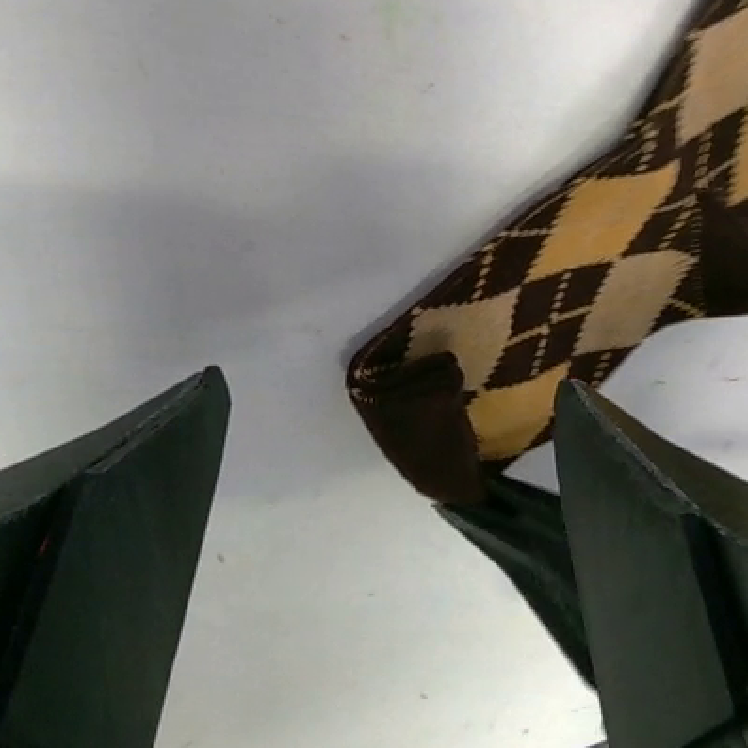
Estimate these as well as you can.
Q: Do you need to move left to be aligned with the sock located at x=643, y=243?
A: No.
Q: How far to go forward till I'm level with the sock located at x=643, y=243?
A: About 3.5in.
